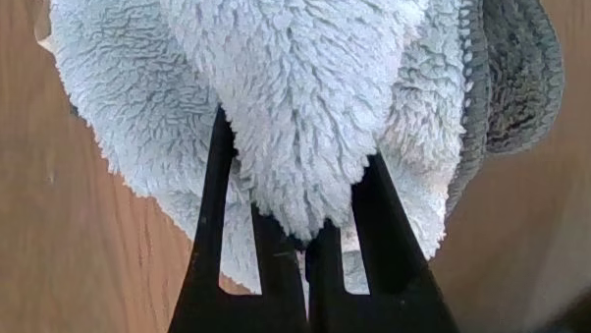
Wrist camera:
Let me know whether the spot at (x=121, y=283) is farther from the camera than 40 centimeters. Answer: Yes
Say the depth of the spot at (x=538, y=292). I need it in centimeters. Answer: The depth is 59.4 centimeters.
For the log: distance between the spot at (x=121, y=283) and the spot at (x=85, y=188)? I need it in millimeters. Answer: They're about 108 millimeters apart.
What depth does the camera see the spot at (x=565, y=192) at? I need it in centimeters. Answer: Close to 52.9 centimeters.
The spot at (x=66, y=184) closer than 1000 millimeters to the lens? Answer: Yes
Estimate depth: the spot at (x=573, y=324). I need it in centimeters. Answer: Roughly 61.3 centimeters from the viewpoint.
